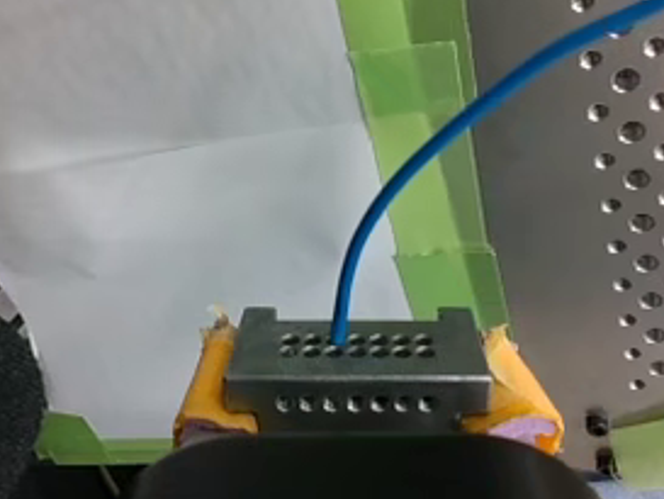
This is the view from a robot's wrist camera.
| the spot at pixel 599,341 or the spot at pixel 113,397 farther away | The spot at pixel 113,397. |
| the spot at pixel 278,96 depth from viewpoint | 29.0 cm. |
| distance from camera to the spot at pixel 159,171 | 33.8 cm. |
